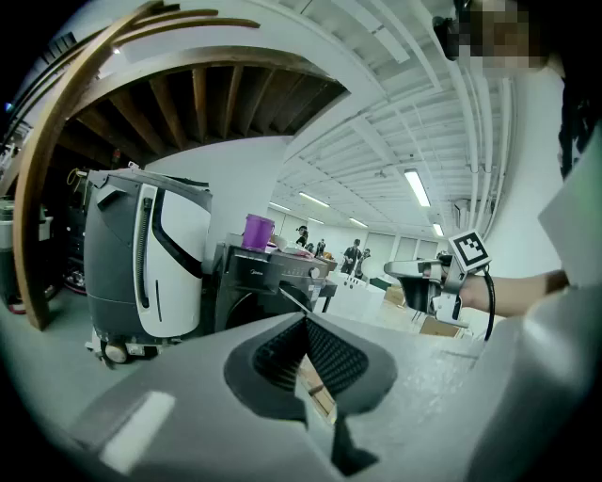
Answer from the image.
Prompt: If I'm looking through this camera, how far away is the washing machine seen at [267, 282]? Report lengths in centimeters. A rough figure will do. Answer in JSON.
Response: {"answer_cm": 53}

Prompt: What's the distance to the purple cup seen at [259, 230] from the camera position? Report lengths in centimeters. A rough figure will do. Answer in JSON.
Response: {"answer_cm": 72}

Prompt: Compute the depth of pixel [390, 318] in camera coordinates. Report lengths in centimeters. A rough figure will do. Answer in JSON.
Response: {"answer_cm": 282}

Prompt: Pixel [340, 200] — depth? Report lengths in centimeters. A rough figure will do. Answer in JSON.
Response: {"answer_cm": 441}

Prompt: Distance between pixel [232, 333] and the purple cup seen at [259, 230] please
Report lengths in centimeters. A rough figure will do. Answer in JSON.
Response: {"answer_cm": 69}

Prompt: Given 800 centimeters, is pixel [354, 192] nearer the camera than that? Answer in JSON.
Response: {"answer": true}

